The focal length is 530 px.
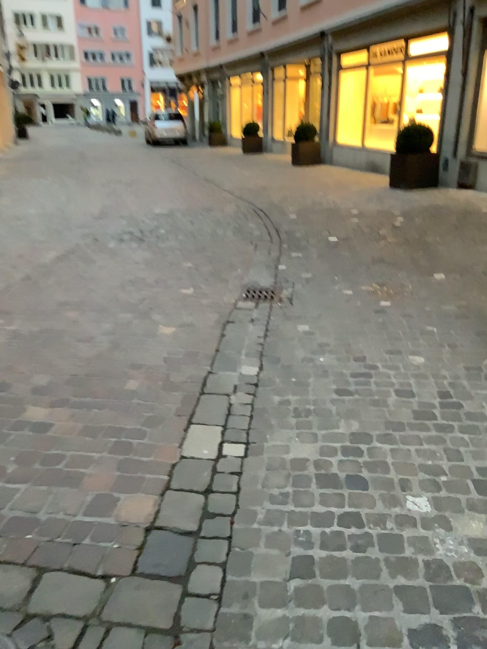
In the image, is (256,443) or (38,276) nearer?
(256,443)

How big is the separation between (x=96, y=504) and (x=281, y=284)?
9.14 ft

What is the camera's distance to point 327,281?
173 inches

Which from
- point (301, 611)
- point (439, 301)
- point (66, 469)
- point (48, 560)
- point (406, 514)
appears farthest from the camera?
point (439, 301)

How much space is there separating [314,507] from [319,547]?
0.19 meters

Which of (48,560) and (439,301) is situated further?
(439,301)

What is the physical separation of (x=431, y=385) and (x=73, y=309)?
96.0 inches

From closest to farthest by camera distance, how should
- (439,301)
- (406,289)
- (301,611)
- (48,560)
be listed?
(301,611)
(48,560)
(439,301)
(406,289)

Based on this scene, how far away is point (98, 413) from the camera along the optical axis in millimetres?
2457

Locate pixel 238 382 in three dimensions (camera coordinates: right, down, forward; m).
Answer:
(-0.02, 0.34, 2.79)

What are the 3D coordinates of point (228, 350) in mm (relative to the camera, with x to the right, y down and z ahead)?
(-84, 193, 3182)

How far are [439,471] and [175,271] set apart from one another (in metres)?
3.06

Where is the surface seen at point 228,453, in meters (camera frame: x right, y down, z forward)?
(-0.06, 0.56, 2.19)

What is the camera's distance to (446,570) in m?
1.56

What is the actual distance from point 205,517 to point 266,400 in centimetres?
87

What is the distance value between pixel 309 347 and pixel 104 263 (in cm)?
230

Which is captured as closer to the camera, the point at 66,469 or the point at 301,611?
the point at 301,611

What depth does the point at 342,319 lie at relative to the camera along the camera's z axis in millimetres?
3631

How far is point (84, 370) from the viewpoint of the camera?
9.45 feet

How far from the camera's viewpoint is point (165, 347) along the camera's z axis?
319cm

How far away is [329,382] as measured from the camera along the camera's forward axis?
2.77 metres

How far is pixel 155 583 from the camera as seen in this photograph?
60.5 inches

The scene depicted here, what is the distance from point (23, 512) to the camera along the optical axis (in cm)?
182
